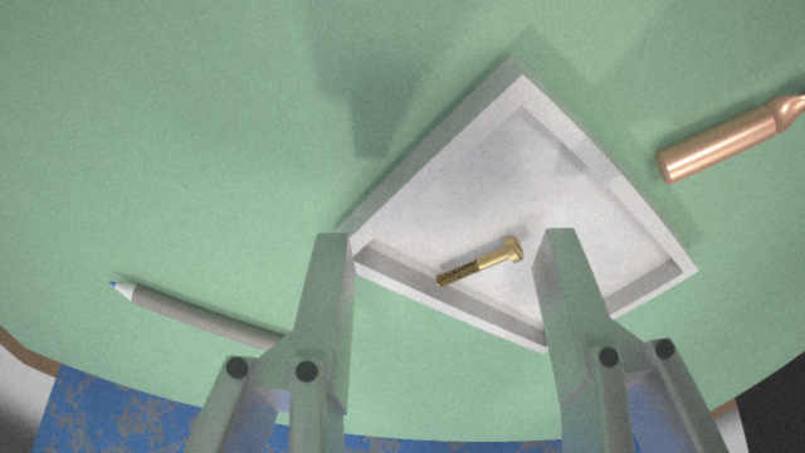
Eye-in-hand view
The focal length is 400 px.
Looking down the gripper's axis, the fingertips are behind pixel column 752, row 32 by 27 millimeters.
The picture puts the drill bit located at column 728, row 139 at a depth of 93 millimeters.
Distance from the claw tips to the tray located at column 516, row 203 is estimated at 36 millimeters.
